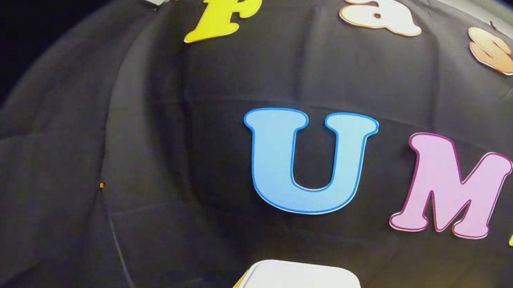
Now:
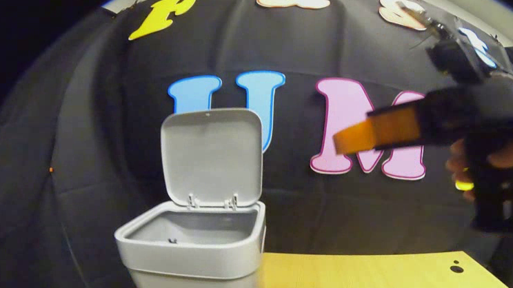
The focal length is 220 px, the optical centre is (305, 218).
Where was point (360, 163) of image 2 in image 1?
[435, 223]
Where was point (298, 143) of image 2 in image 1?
[381, 196]
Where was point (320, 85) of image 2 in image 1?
[414, 139]
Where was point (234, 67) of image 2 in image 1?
[322, 103]
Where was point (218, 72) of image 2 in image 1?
[304, 105]
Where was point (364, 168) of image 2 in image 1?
[437, 227]
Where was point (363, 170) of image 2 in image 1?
[436, 229]
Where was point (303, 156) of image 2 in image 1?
[384, 209]
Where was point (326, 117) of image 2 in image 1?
[414, 176]
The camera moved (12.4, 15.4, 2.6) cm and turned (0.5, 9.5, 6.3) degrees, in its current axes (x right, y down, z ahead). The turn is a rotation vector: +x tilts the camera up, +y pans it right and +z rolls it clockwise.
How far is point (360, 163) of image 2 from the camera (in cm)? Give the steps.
Same point in image 1: (435, 223)
Lens distortion: too large to triangulate
Depth by eye ≈ 59.2 cm
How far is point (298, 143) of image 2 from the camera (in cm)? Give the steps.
Same point in image 1: (381, 196)
Lens distortion: too large to triangulate
Depth by eye ≈ 56.5 cm
